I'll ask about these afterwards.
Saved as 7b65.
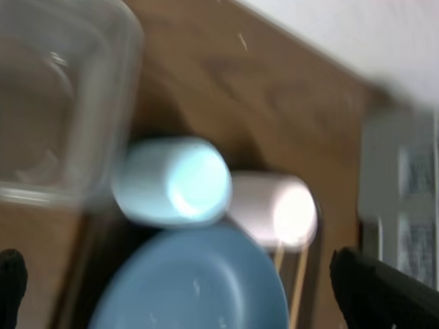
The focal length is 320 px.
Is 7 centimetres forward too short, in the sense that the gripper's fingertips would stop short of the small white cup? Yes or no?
yes

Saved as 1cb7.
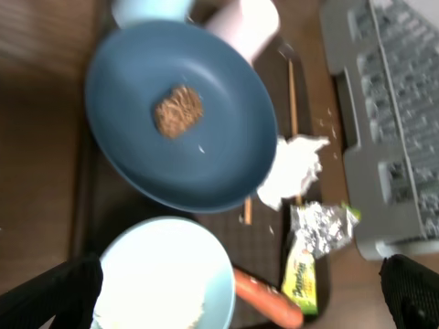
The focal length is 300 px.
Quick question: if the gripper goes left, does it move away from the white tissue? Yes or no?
yes

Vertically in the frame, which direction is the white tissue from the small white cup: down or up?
down

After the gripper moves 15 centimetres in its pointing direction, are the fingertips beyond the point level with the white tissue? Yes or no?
no

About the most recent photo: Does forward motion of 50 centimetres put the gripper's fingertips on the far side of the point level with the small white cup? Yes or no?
yes

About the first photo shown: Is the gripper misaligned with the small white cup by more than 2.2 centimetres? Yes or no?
yes

